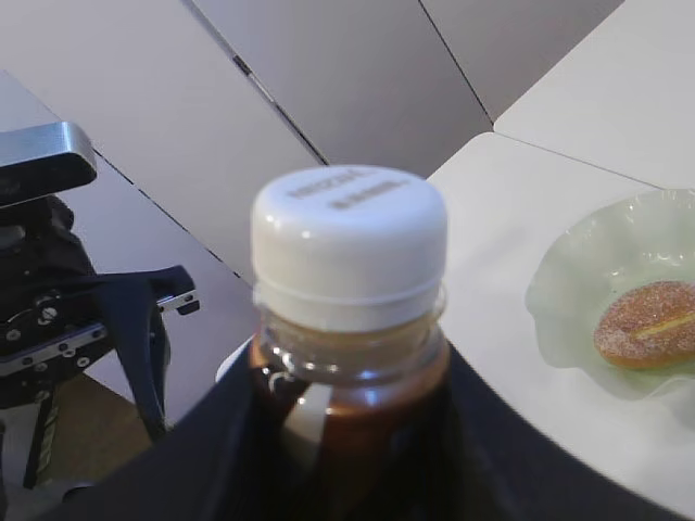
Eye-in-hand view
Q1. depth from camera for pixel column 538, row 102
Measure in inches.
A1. Maybe 34.0 inches.

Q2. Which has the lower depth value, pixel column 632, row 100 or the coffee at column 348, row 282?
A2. Closer: the coffee at column 348, row 282

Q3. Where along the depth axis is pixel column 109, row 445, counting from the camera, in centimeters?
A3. Around 210.3 centimeters.

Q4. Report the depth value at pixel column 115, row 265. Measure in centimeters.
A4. 141.3 centimeters from the camera.

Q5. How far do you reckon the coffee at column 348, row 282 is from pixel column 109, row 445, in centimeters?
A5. Estimated: 237.3 centimeters.

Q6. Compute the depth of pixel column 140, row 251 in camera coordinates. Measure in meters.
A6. The depth is 1.416 meters.

